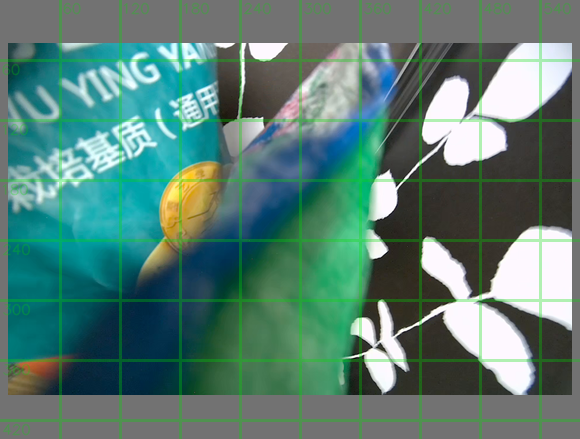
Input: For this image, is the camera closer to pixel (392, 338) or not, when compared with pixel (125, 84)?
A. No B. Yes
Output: A.
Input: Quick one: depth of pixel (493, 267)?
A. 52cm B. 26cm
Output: B.
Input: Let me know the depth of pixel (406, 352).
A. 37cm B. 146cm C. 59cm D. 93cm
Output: A.
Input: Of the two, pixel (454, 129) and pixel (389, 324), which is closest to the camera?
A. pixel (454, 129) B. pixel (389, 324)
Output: A.
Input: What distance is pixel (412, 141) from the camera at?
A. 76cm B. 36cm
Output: B.
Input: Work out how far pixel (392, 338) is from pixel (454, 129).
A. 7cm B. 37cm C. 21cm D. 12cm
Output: B.
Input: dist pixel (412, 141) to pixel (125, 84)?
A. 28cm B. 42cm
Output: B.
